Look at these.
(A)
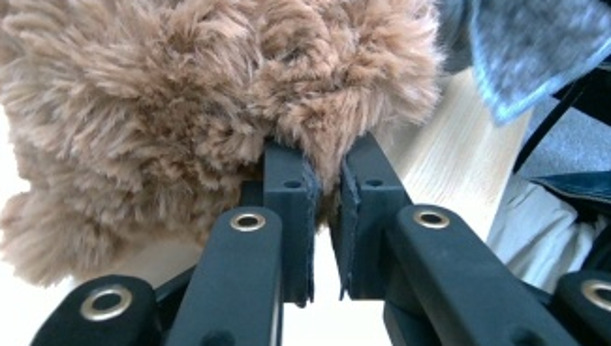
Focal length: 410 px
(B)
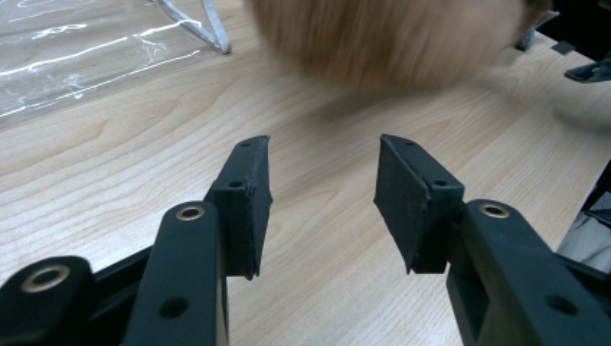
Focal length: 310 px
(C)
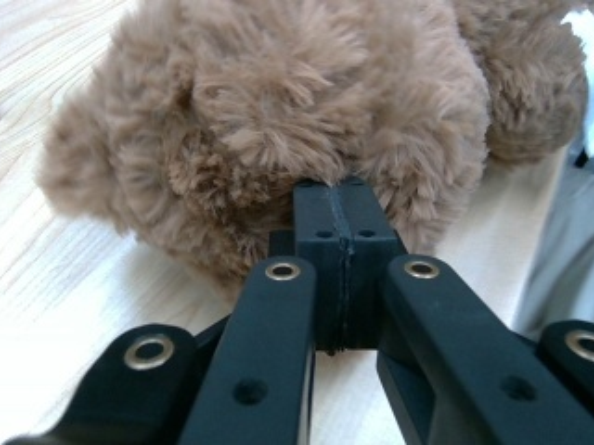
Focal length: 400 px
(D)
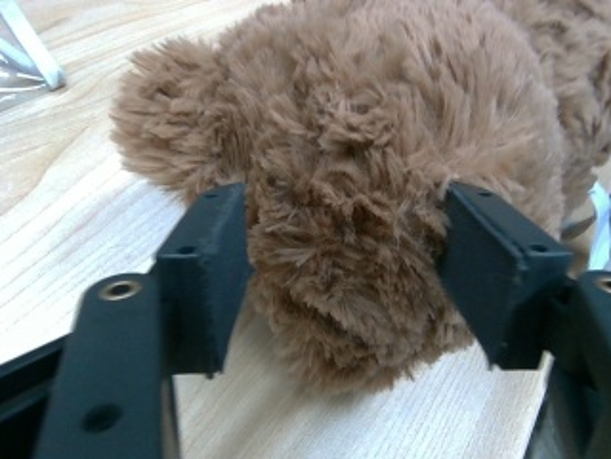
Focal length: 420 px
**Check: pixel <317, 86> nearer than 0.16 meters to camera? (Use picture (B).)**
No.

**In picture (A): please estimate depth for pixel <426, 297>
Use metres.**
~0.065 meters.

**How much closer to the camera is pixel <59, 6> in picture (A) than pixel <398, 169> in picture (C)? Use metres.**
0.023 meters.

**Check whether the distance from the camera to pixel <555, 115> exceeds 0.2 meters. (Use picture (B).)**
Yes.

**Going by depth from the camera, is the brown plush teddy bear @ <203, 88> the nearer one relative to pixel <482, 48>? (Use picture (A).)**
Yes.

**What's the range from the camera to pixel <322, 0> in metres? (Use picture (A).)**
~0.089 meters.

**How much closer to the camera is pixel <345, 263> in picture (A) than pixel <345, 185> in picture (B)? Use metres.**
0.124 meters.

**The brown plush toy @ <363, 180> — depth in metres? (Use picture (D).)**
~0.098 meters.

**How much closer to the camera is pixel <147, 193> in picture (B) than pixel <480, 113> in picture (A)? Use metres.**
0.102 meters.

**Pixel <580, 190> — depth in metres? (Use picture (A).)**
~0.357 meters.

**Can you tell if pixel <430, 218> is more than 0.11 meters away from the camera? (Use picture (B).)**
No.

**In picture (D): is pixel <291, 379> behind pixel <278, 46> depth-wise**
Yes.

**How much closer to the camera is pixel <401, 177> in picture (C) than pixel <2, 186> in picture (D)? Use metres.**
0.082 meters.

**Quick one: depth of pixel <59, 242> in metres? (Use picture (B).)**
~0.159 meters.

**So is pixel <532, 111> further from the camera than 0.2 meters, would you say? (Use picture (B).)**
Yes.

